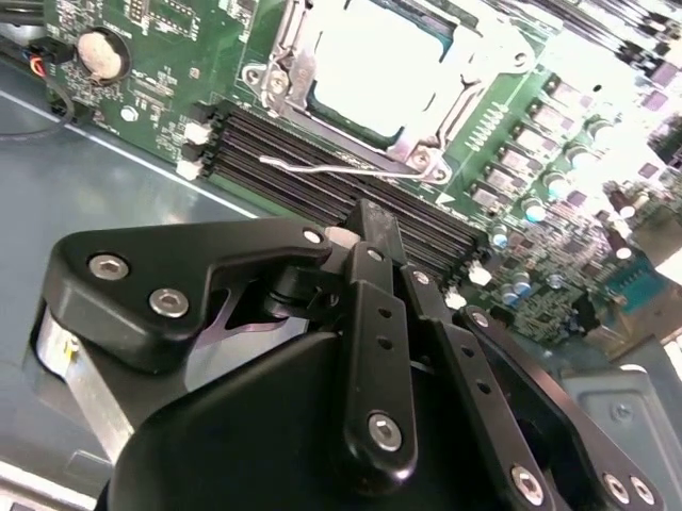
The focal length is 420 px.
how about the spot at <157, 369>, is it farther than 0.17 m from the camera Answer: No
